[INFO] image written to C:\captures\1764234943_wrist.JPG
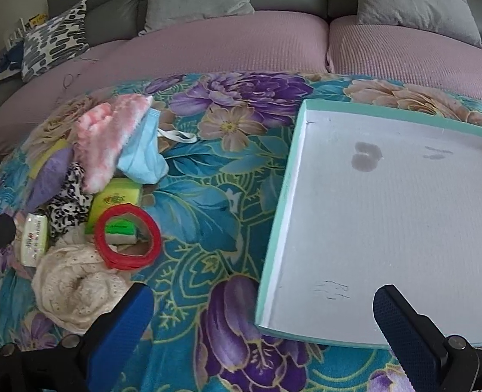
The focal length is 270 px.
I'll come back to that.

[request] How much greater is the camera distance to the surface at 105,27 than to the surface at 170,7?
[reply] 0.232 m.
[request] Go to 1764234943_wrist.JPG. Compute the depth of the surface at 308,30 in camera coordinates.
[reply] 0.571 m.
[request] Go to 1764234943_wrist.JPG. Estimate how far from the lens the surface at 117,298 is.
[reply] 0.168 m.
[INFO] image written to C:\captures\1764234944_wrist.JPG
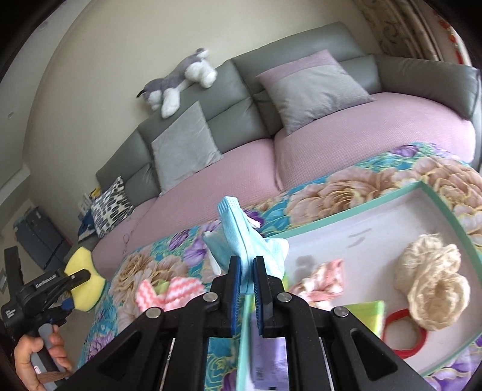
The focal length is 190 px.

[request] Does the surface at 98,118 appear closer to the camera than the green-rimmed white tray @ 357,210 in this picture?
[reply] No.
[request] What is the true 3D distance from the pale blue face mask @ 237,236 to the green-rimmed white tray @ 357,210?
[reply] 0.193 m.
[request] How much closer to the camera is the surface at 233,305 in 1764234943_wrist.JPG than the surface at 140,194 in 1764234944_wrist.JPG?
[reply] 0.995 m.
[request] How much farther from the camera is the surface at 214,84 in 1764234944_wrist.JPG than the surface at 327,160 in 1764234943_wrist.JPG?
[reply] 0.602 m.
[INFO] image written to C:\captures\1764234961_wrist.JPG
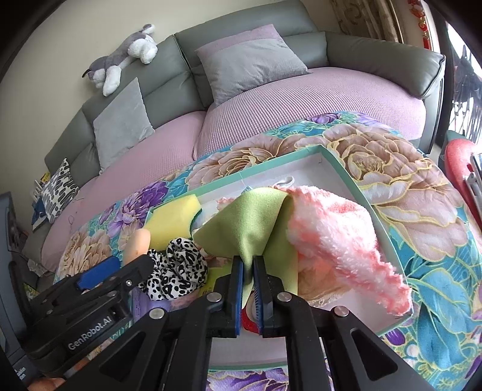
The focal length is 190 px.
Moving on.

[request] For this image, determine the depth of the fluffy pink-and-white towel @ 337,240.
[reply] 0.076 m.
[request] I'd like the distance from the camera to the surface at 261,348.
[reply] 0.138 m.
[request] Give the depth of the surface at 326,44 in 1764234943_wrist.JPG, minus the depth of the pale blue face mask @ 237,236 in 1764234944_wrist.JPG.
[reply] 0.448 m.
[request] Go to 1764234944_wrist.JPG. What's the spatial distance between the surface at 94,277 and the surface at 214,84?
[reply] 1.043 m.
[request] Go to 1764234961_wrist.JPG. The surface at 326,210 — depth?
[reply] 0.085 m.
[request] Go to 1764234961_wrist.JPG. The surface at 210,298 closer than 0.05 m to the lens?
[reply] No.
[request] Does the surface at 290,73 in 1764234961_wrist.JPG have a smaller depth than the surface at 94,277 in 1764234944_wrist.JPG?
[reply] No.
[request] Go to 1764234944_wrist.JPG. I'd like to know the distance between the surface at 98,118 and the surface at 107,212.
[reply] 0.985 m.
